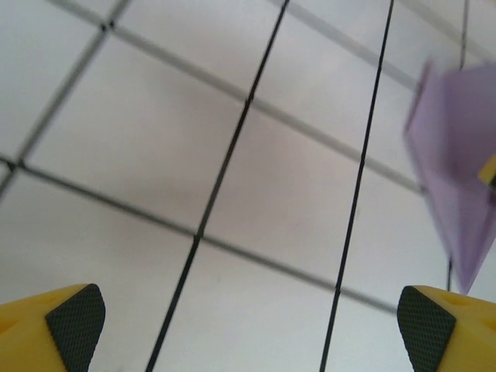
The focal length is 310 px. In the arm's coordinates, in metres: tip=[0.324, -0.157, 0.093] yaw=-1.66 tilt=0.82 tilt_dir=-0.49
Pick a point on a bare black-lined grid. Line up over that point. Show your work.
Bare black-lined grid: at (107, 26)
Spot straight below the gripper: (190, 289)
Offset right in the image ≈ -0.061 m
Offset up in the image ≈ 0.155 m
Image right, in the arm's axes = (cos(yaw), sin(yaw)) = (cos(-1.66), sin(-1.66)) = (-0.089, -0.996)
Image up, in the arm's axes = (-sin(yaw), cos(yaw)) = (0.996, -0.089)
Move = offset right × image right + offset up × image up = -0.061 × (-0.089, -0.996) + 0.155 × (0.996, -0.089) = (0.160, 0.047) m
New position = tip + move = (0.324, -0.157) + (0.160, 0.047) = (0.484, -0.110) m
Distance to move = √(0.160² + 0.047²) = 0.167 m
Lined up to begin with (within 0.02 m)? 0.167 ≥ 0.02, so no
